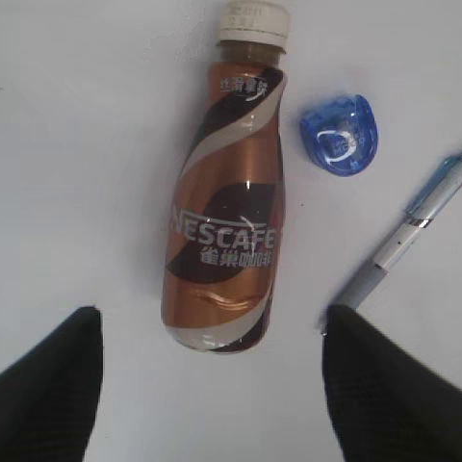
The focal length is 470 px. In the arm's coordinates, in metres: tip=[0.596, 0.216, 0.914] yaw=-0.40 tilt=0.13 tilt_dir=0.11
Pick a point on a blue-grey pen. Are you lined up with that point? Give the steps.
Blue-grey pen: pixel (458, 167)
Where the gripper would land: (186, 217)
Offset right in the image ~ 0.159 m
Offset up in the image ~ 0.011 m
Image right, in the arm's axes = (cos(yaw), sin(yaw)) = (cos(-0.40), sin(-0.40)) = (0.921, -0.389)
Image up, in the arm's axes = (-sin(yaw), cos(yaw)) = (0.389, 0.921)
Move = offset right * image right + offset up * image up = 0.159 * (0.921, -0.389) + 0.011 * (0.389, 0.921) = (0.151, -0.052) m
Target = tip + move = (0.596, 0.216) + (0.151, -0.052) = (0.747, 0.164) m
Length of the move = sqrt(0.151**2 + (-0.052)**2) = 0.160 m
Lined up (within 0.02 m)? 0.160 >= 0.02, so no
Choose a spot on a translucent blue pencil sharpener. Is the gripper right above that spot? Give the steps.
Translucent blue pencil sharpener: pixel (338, 129)
Where the gripper would land: (186, 217)
Offset right in the image ~ 0.082 m
Offset up in the image ~ 0.036 m
Image right, in the arm's axes = (cos(yaw), sin(yaw)) = (cos(-0.40), sin(-0.40)) = (0.921, -0.389)
Image up, in the arm's axes = (-sin(yaw), cos(yaw)) = (0.389, 0.921)
Move = offset right * image right + offset up * image up = 0.082 * (0.921, -0.389) + 0.036 * (0.389, 0.921) = (0.090, 0.001) m
Target = tip + move = (0.596, 0.216) + (0.090, 0.001) = (0.686, 0.217) m
Length of the move = sqrt(0.090**2 + 0.001**2) = 0.090 m
Lined up (within 0.02 m)? 0.090 >= 0.02, so no
